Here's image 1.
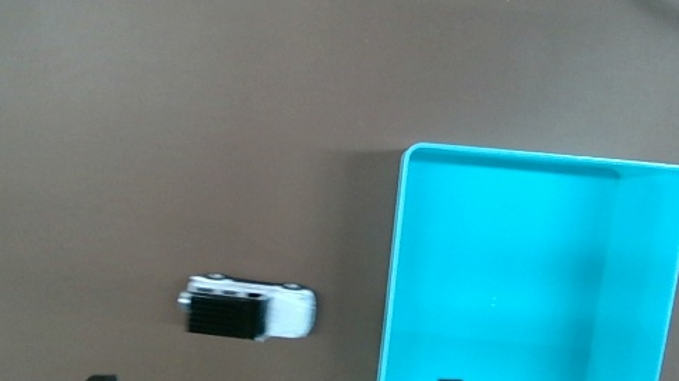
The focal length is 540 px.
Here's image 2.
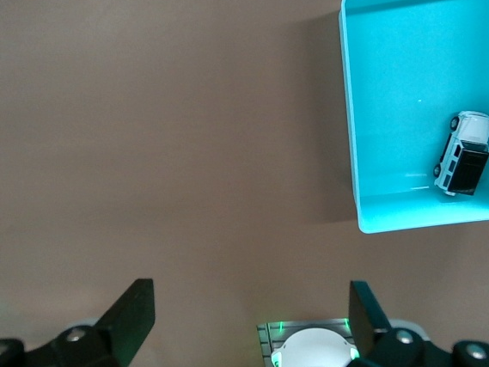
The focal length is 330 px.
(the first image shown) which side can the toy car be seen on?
left
